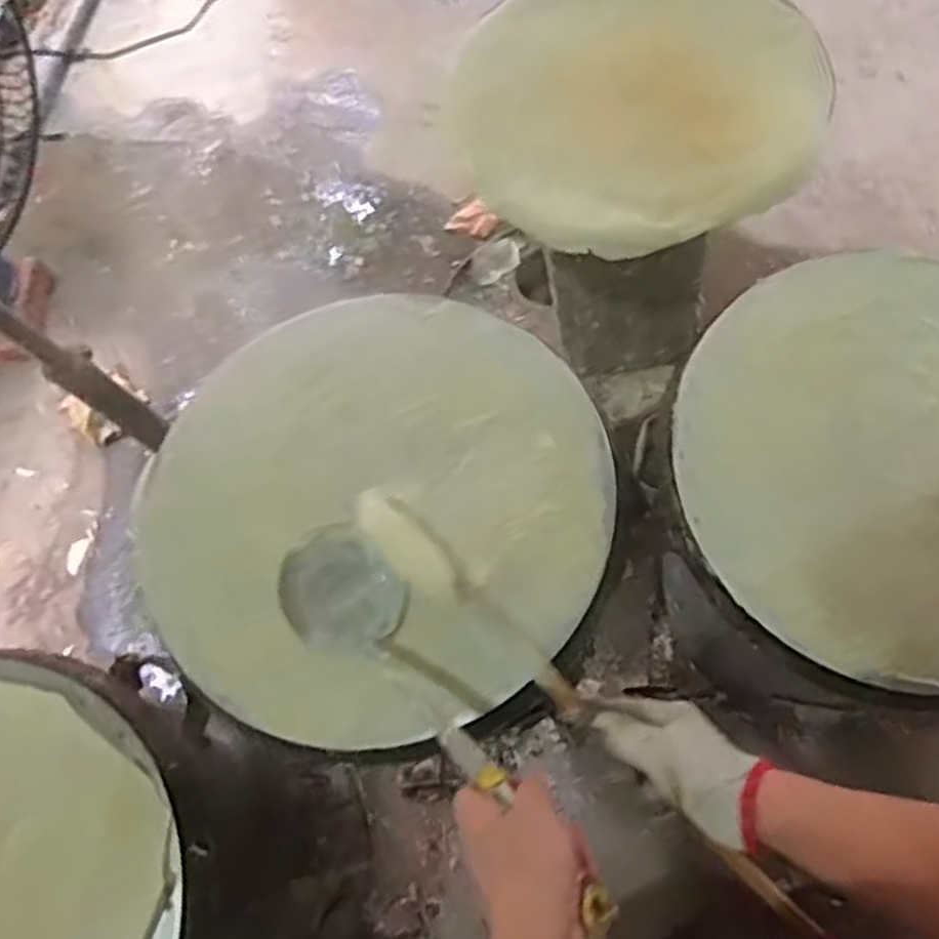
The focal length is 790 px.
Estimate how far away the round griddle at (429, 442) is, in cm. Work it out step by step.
Edge pixels: (132, 521), (615, 521)
Actual size ≈ 40.6 cm
Apparent size = 615 - 132 = 483 px
Distance from the camera = focal length * actual size / apparent size = 790 * 40.6 / 483 = 66.4 cm
